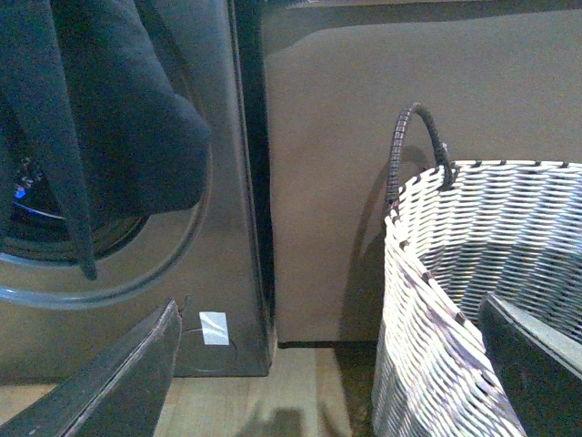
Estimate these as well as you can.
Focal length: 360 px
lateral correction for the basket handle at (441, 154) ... Right
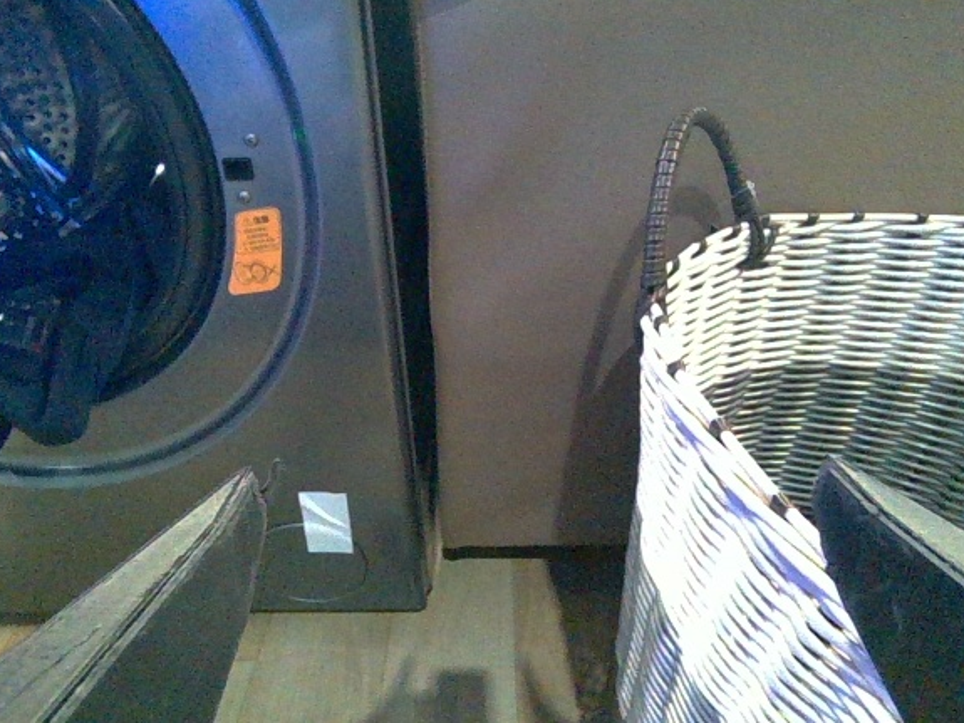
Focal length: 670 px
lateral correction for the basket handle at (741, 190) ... Right
